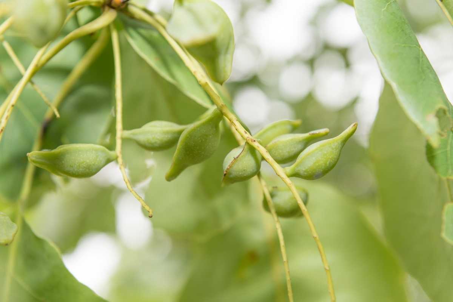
(1) What is the depth value of the drooping stem at pixel (119, 117)? Measure in cm. Roughly is fine. Digits only.
Solution: 20
(2) Is the camera more than 30 centimeters away from the unripe green fruit at pixel (73, 159)? Write 1 for yes and 0 for no.
Solution: 0
(3) Please tell me the depth of the surface at (167, 129) as seen from the camera. Measure in cm. Roughly is fine. Digits only.
Solution: 19
(4) Is the surface at (105, 85) more than 50 centimeters from where the picture was taken? Write 1 for yes and 0 for no.
Solution: 0
